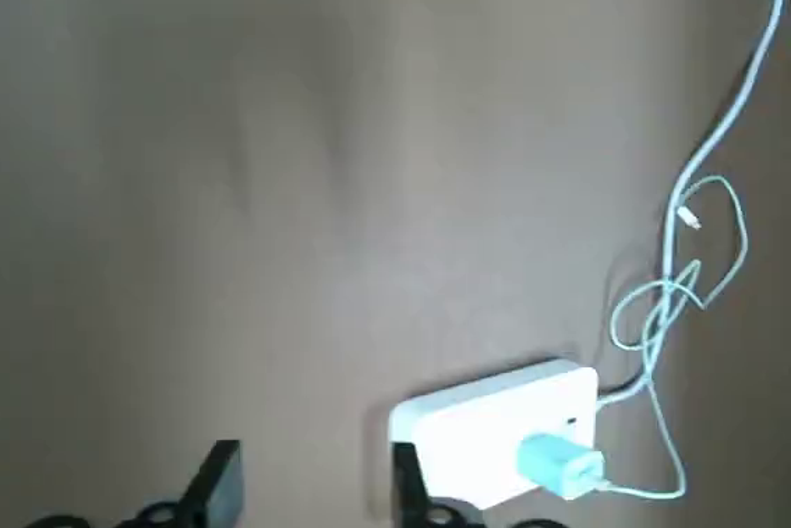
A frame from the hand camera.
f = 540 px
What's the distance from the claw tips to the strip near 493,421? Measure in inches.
about 9.8 inches
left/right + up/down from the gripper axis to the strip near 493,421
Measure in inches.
right by 4.2 inches and down by 2.6 inches
